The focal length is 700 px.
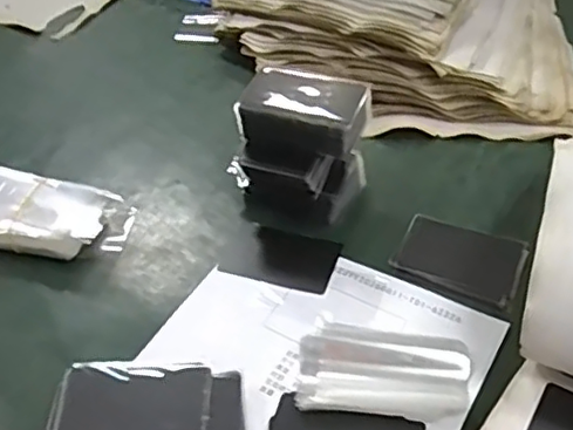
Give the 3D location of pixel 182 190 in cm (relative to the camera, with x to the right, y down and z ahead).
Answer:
(-8.7, -2.0, 58.9)

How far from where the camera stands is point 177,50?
747 mm

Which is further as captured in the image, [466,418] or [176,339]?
[176,339]

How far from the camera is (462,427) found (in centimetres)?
42.4

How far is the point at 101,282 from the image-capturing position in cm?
52.6

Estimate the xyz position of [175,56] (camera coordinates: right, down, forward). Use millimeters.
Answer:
(-115, -164, 741)

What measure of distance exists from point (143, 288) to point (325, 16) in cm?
33.1

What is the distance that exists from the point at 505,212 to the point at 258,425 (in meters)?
0.26

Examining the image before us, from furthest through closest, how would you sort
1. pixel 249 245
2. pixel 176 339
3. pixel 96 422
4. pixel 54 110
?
pixel 54 110, pixel 249 245, pixel 176 339, pixel 96 422

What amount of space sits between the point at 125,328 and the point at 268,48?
12.51 inches

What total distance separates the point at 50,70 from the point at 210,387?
1.425 feet

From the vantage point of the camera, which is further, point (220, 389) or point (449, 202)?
point (449, 202)

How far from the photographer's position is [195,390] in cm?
42.9

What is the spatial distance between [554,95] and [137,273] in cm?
40.0

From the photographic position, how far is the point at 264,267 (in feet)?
1.73

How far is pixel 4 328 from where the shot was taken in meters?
0.50

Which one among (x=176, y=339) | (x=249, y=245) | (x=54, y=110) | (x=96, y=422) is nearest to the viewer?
(x=96, y=422)

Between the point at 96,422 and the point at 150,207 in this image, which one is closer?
the point at 96,422

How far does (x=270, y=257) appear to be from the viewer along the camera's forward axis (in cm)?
53.4

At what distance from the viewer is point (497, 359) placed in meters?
0.46

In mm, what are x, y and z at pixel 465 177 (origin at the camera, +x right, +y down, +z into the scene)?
(149, -31, 584)

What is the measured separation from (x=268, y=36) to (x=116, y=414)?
16.06 inches

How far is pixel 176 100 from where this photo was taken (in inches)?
27.12
